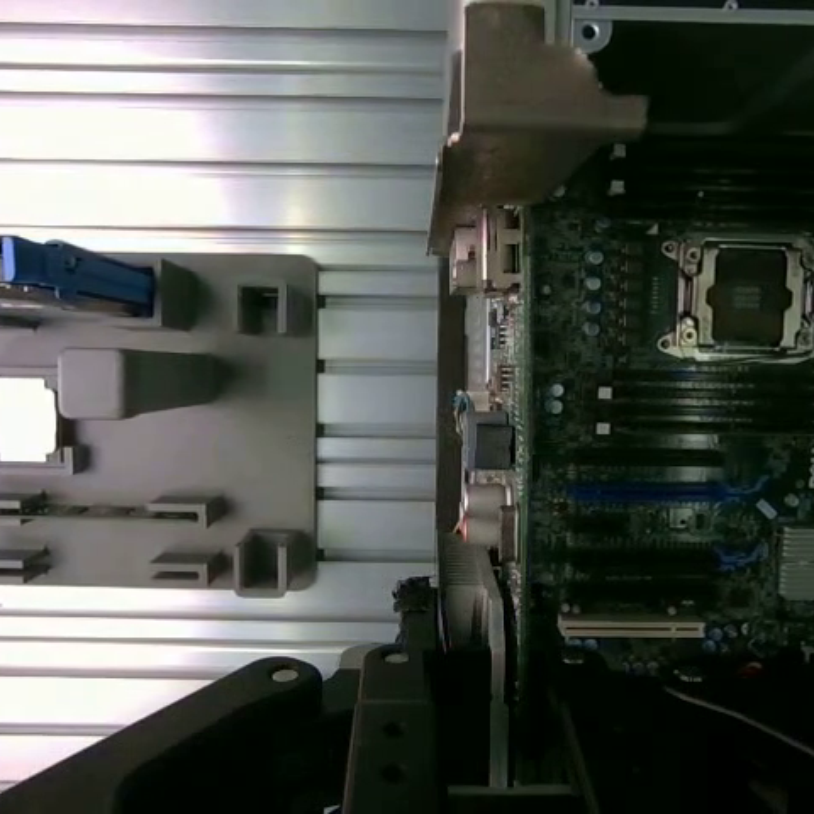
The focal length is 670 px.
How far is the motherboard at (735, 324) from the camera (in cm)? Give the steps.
Real size ≈ 30.6 cm
Endpoints: (735, 143), (735, 657)
Size in pixels = 657 - 143 = 514 px
Distance = focal length * real size / size in pixels = 670 * 30.6 / 514 = 39.9 cm
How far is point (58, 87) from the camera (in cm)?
40.0
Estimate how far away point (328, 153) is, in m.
0.400
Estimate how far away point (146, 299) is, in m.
0.362
